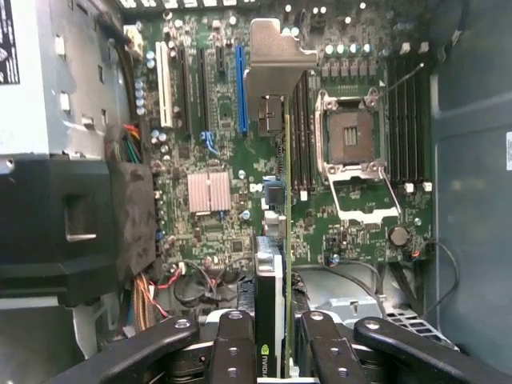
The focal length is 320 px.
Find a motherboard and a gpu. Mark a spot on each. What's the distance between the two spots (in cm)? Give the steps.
Motherboard: at (208, 144), depth ≈ 32.8 cm
Gpu: at (272, 276), depth ≈ 12.2 cm
Difference in the image plane ≈ 10.1 cm
Depth difference = 32.8 - 12.2 = 20.6 cm
Total distance = √(difference in the image plane² + depth difference²) = √(10.1² + 20.6²) = 22.9 cm
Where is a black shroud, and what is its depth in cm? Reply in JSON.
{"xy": [64, 224], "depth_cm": 20.4}
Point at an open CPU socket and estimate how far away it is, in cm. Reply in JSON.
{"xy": [352, 136], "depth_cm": 34.5}
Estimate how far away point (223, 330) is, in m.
0.10
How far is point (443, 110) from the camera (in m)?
0.33
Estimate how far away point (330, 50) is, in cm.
33.2
